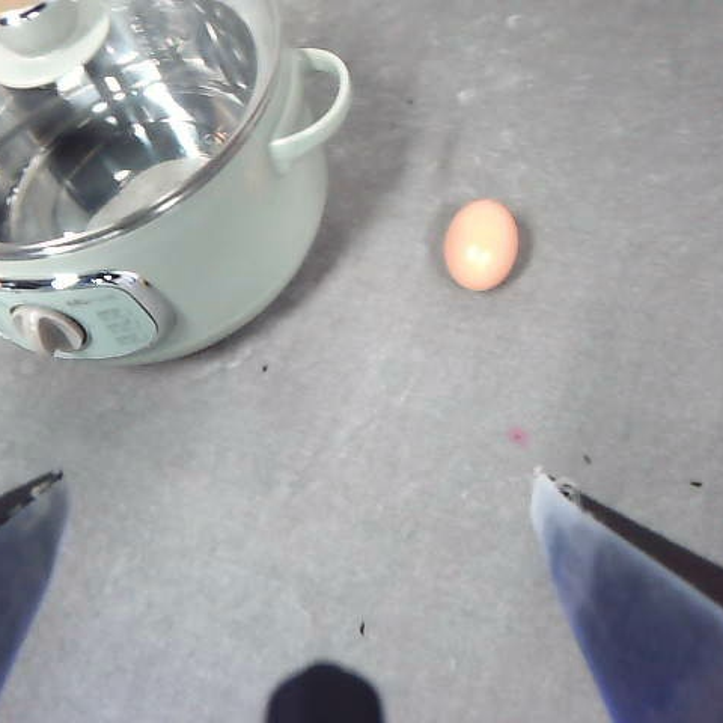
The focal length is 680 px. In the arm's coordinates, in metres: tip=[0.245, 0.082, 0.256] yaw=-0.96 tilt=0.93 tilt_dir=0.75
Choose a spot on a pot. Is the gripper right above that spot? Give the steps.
Pot: pixel (146, 225)
Where the gripper would land: (400, 661)
Error right in the picture ≈ -0.102 m
Error up in the picture ≈ 0.177 m
Picture right, in the arm's axes = (cos(yaw), sin(yaw)) = (cos(-0.96), sin(-0.96)) = (0.574, -0.819)
Picture up, in the arm's axes = (-sin(yaw), cos(yaw)) = (0.819, 0.574)
Move = error right × picture right + error up × picture up = -0.102 × (0.574, -0.819) + 0.177 × (0.819, 0.574) = (0.086, 0.185) m
Goal = tip + move = (0.245, 0.082) + (0.086, 0.185) = (0.331, 0.267) m
Length of the move = √(0.086² + 0.185²) = 0.204 m
Lined up (within 0.02 m)? 0.204 ≥ 0.02, so no
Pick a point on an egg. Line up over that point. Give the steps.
Egg: pixel (481, 244)
Where the gripper would land: (400, 661)
Error right in the picture ≈ 0.063 m
Error up in the picture ≈ 0.217 m
Picture right, in the arm's axes = (cos(yaw), sin(yaw)) = (cos(-0.96), sin(-0.96)) = (0.574, -0.819)
Picture up, in the arm's axes = (-sin(yaw), cos(yaw)) = (0.819, 0.574)
Move = error right × picture right + error up × picture up = 0.063 × (0.574, -0.819) + 0.217 × (0.819, 0.574) = (0.214, 0.073) m
Goal = tip + move = (0.245, 0.082) + (0.214, 0.073) = (0.459, 0.155) m
Length of the move = √(0.214² + 0.073²) = 0.226 m
Already lined up (within 0.02 m)? 0.226 ≥ 0.02, so no
